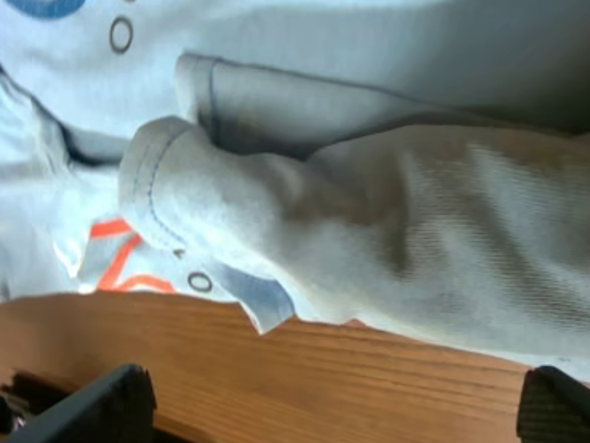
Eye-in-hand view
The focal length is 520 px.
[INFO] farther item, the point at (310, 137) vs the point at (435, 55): The point at (310, 137)
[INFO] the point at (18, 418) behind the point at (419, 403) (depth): 270 millimetres
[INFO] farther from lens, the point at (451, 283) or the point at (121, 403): The point at (451, 283)
